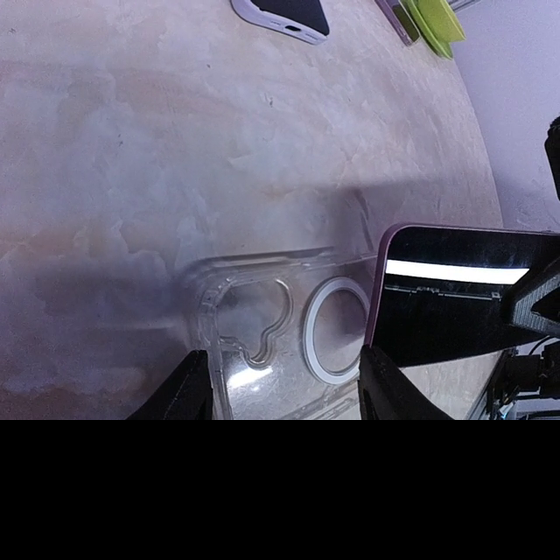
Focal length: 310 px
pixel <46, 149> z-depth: 80 millimeters
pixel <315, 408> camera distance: 127 millimeters
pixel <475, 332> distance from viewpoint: 129 millimeters
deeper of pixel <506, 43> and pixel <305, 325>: Pixel <506, 43>
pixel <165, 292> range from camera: 99 millimeters
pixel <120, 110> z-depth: 100 millimeters
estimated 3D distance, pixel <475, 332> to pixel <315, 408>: 89 millimeters
